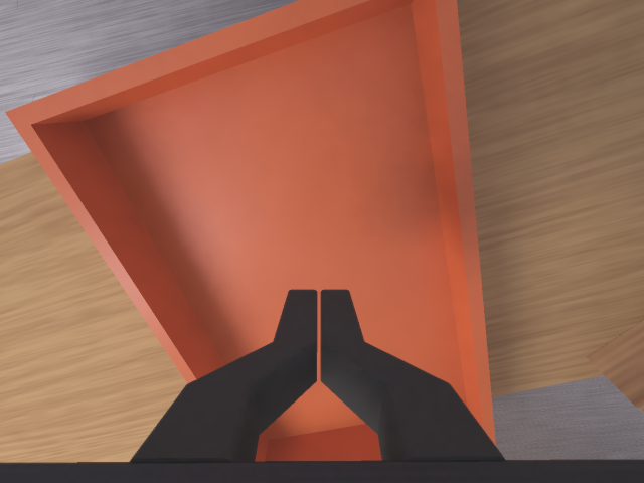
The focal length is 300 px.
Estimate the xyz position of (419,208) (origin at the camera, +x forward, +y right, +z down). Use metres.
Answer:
(0.125, 0.041, -0.014)

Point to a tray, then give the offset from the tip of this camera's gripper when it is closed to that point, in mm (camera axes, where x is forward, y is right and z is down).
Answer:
[287, 195], offset (25, -13, -42)

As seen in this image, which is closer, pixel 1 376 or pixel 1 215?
pixel 1 215

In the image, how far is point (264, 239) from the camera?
5.23 inches

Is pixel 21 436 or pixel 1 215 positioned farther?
pixel 21 436

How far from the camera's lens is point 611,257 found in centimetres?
13.6

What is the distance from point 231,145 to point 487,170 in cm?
10.3

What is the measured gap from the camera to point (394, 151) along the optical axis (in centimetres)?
11.6

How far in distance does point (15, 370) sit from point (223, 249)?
0.521 ft

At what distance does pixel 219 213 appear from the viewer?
128mm

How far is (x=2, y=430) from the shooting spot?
199 millimetres

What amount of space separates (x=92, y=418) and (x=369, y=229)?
215 millimetres

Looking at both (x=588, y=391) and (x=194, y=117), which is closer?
(x=194, y=117)

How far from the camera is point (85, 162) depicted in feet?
0.359

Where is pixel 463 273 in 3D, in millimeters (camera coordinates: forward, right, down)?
(115, 55, 12)

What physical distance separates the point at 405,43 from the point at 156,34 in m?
0.087

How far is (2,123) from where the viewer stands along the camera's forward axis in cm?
11.9

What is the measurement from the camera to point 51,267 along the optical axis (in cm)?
14.5
